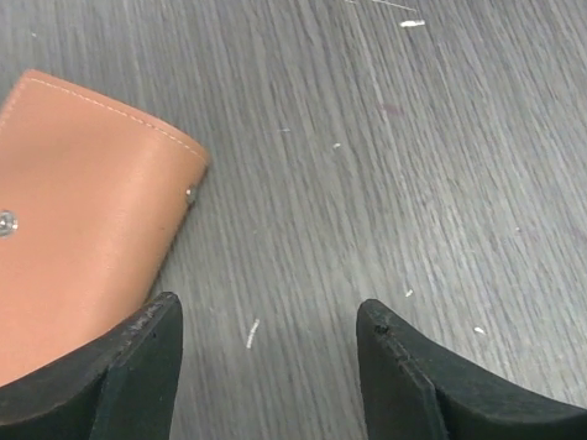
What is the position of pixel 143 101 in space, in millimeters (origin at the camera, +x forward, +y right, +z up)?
(206, -58, 45)

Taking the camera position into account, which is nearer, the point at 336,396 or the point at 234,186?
the point at 336,396

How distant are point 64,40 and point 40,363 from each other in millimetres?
136

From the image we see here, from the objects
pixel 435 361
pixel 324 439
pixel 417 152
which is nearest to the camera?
pixel 435 361

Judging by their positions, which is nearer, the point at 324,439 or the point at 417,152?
the point at 324,439

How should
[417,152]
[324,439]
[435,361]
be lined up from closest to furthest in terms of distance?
1. [435,361]
2. [324,439]
3. [417,152]

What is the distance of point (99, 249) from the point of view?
165 mm

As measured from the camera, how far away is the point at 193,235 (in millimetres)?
186

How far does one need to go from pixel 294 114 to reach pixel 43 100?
87 millimetres

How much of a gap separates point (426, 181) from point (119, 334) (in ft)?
0.372

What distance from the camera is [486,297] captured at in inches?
6.51

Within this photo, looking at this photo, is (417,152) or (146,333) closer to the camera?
(146,333)

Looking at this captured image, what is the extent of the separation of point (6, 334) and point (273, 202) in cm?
9.5

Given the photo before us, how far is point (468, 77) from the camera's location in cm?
18.9

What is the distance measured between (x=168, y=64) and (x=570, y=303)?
0.164m

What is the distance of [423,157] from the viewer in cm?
18.2

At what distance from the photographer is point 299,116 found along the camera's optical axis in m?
0.194

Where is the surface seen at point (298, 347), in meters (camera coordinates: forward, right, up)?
(0.169, 0.001, -0.041)

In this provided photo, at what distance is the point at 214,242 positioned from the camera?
184 millimetres

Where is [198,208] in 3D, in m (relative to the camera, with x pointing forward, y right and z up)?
(0.189, -0.034, 0.004)

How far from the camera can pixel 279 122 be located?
0.194 m

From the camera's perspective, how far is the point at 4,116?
0.184m

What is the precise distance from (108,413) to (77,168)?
0.112 m
